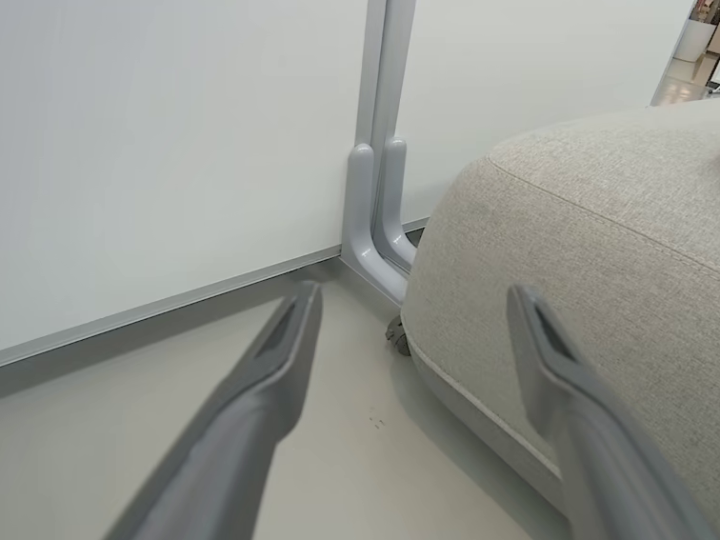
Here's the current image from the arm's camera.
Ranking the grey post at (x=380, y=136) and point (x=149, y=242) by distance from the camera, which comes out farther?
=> The grey post at (x=380, y=136).
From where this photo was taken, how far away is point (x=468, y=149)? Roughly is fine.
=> About 807 mm.
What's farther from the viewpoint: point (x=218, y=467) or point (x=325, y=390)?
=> Point (x=325, y=390).
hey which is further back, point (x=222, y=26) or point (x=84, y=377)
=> Point (x=84, y=377).
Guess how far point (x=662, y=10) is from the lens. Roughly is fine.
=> About 981 mm.
